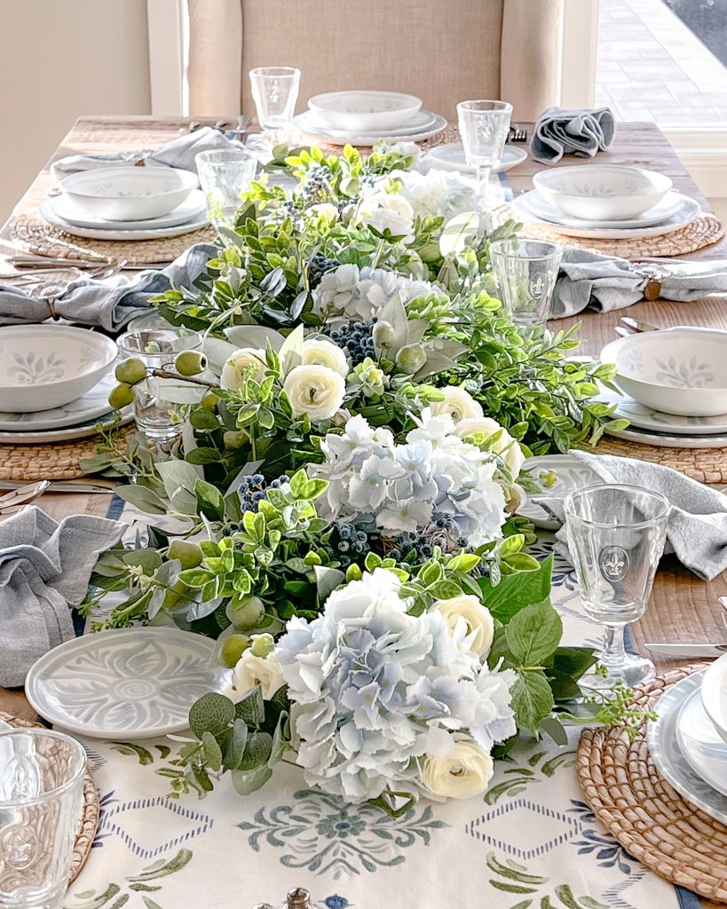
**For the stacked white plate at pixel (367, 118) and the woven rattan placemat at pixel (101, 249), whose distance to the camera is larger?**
The stacked white plate

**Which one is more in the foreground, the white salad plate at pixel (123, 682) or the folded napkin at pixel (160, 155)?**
The white salad plate

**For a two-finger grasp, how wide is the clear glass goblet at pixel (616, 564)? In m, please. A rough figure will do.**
Roughly 0.08 m

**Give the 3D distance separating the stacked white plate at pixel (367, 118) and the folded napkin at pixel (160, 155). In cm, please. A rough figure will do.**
Roughly 38 cm

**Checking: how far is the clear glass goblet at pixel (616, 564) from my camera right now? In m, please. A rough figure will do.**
Roughly 1.76 m

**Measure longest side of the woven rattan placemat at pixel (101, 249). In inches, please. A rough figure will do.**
Roughly 11 in

